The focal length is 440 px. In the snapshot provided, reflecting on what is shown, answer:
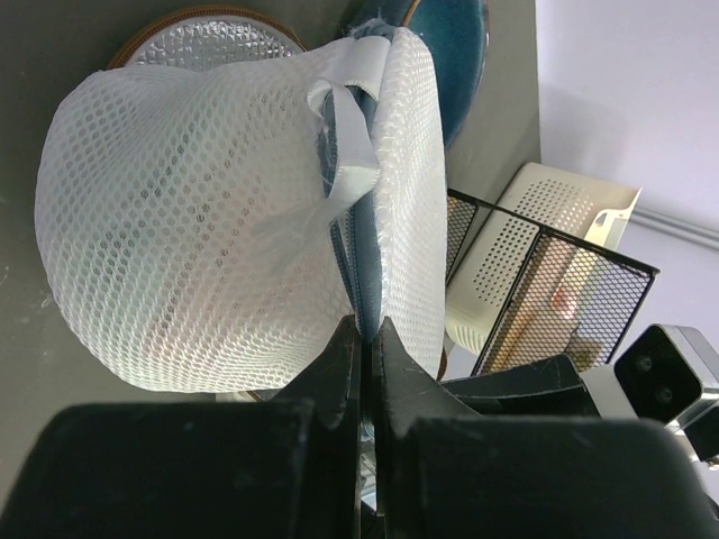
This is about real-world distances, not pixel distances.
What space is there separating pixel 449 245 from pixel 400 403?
35.3cm

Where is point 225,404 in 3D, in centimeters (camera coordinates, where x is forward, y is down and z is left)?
(3.4, 1.1, 1.1)

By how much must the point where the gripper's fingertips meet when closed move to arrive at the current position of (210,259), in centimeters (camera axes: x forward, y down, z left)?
(0.0, -2.3, 5.4)

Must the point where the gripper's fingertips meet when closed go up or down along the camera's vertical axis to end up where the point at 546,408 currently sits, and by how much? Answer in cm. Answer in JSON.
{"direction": "down", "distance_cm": 5.0}

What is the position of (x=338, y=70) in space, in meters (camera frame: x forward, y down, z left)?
(0.145, -0.067, 0.009)

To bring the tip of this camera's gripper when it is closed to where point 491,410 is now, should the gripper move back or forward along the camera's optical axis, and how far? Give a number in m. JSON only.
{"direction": "forward", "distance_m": 0.065}

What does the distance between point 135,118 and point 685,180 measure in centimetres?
91.4

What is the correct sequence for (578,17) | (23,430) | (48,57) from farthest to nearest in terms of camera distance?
(578,17) > (23,430) > (48,57)

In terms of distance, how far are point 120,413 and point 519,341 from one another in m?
0.463

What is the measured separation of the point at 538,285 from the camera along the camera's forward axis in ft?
1.264

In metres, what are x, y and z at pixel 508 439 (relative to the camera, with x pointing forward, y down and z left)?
(0.032, 0.012, -0.010)

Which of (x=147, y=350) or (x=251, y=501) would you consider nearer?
(x=251, y=501)

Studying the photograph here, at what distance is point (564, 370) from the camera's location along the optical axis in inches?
8.86

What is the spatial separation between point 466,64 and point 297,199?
281 mm

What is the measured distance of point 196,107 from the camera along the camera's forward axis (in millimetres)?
148

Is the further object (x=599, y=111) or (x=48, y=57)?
(x=599, y=111)

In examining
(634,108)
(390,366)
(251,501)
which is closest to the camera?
(251,501)

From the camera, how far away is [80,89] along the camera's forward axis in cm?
16.2

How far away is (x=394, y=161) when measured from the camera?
140mm

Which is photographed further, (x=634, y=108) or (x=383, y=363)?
(x=634, y=108)

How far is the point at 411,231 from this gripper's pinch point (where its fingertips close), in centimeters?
4.4

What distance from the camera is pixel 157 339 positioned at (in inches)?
6.19

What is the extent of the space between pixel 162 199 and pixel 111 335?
0.055 metres

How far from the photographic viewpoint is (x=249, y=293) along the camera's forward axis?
15.2cm

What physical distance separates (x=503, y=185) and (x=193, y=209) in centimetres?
70.3

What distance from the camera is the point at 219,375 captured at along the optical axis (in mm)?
170

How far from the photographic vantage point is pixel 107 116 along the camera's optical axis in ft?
0.521
